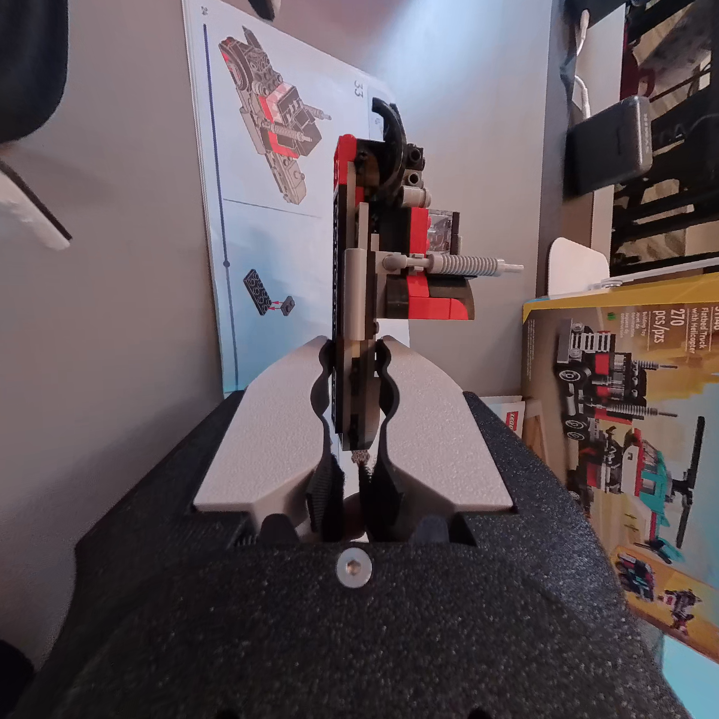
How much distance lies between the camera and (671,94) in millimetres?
2145

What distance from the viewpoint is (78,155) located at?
0.125 meters

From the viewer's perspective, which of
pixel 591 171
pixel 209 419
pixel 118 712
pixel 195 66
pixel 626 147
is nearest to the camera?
pixel 118 712

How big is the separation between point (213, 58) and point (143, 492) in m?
0.199

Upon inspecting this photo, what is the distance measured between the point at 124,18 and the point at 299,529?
0.229 m

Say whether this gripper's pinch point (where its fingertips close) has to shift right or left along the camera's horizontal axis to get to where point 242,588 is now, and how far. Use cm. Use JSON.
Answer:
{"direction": "left", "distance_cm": 1.6}

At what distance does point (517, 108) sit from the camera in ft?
0.958

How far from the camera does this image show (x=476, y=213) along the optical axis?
0.866 feet

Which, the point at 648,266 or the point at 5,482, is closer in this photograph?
the point at 5,482

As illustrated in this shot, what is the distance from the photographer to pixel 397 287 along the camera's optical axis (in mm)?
107

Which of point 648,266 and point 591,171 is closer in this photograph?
point 591,171

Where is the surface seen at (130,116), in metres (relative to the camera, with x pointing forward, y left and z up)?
(0.133, 0.101, 0.107)

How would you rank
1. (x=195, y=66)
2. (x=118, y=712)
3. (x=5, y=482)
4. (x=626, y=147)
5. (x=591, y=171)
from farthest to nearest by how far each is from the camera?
(x=591, y=171) → (x=626, y=147) → (x=195, y=66) → (x=5, y=482) → (x=118, y=712)

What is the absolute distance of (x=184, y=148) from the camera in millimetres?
145

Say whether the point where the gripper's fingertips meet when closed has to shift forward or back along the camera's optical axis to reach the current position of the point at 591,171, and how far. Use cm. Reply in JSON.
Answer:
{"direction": "forward", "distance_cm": 19.8}

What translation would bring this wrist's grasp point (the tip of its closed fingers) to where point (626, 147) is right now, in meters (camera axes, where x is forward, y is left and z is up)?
(0.170, -0.280, 0.213)

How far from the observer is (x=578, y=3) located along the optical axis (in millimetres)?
330

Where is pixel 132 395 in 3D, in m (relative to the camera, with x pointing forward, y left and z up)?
(0.137, 0.104, -0.016)

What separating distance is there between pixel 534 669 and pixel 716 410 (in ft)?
0.880

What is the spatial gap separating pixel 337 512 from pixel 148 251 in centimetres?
14.0

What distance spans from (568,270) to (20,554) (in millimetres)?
482

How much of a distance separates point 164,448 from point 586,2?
577mm

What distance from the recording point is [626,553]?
24.4cm

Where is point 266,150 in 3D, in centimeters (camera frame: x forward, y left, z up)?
(16.6, 5.1, 11.5)

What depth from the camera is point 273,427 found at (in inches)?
3.22

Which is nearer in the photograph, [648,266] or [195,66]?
[195,66]

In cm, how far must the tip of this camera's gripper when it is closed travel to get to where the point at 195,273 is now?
8.7
